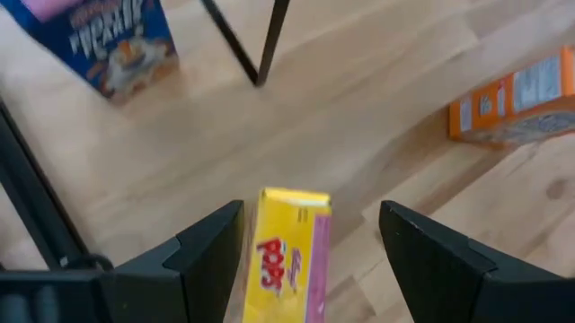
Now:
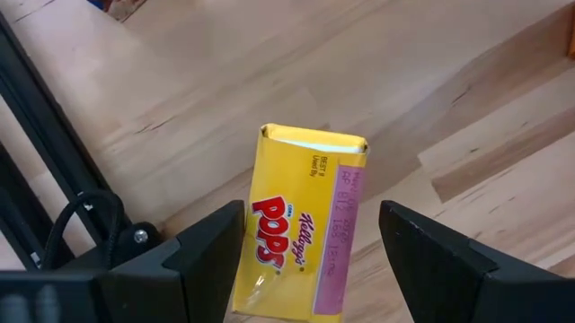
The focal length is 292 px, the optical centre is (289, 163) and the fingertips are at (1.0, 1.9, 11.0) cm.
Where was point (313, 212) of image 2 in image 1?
[300, 247]
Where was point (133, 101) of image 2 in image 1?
[122, 174]
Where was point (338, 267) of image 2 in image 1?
[319, 287]
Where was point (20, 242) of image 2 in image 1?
out of view
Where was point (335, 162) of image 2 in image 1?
[313, 212]
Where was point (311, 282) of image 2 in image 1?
[301, 300]
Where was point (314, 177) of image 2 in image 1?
[300, 222]
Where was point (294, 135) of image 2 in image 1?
[283, 194]
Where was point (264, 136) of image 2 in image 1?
[263, 195]
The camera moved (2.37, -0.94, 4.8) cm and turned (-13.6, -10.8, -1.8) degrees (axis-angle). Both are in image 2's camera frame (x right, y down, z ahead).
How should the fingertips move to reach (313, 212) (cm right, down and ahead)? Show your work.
Match in image 1: (300, 247)
Lens distortion: small
With the camera's turn undone = (300, 247) rotated by (13.6, 10.8, 1.8) degrees = (353, 178)
Shift in x = 353 - 313 = 40 px
Pixels from centre = 353 - 289 = 64 px
Depth = (focal length · move right - pixels from centre · move ahead) / shift = (292 · 2.37 - 64 · 4.8) / 40 = (692.04 - 307.2) / 40 = 384.84 / 40 = 9.6 cm
Right of the camera = (x - centre x) · depth / focal length = (313 - 289) · 9.6 / 292 = 0.8 cm
Down from the camera = (y - centre y) · depth / focal length = (212 - 163) · 9.6 / 292 = 1.6 cm
Offset = (right, down, depth) - fingertips = (0.8, 1.6, 9.6) - (1.0, 1.9, 11.0) = (-0.2, -0.3, -1.4) cm
Between the fingers? yes
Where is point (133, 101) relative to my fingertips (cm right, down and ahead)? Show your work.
Match in image 1: (122, 174)
Lens distortion: small
With the camera's turn undone = (122, 174) rotated by (13.6, 10.8, 1.8) degrees = (187, 102)
Shift in x = 187 - 133 = 54 px
Pixels from centre = 187 - 289 = -102 px
Depth = (focal length · move right - pixels from centre · move ahead) / shift = (292 · 2.37 - (-102) · 4.8) / 54 = (692.04 - (-489.6)) / 54 = 1181.64 / 54 = 21.9 cm
Right of the camera = (x - centre x) · depth / focal length = (133 - 289) · 21.9 / 292 = -11.7 cm
Down from the camera = (y - centre y) · depth / focal length = (101 - 163) · 21.9 / 292 = -4.6 cm
Offset = (right, down, depth) - fingertips = (-11.7, -4.6, 21.9) - (1.0, 1.9, 11.0) = (-12.7, -6.5, 10.9) cm
Between the fingers? no
